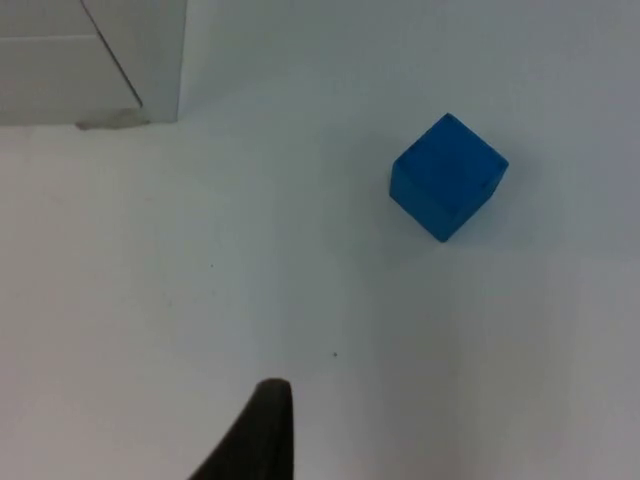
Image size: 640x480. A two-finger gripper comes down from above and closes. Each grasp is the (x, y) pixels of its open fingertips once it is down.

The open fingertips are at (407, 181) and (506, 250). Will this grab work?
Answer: No

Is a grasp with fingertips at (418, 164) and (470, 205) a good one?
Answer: No

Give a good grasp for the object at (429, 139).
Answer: [[375, 168], [514, 200]]

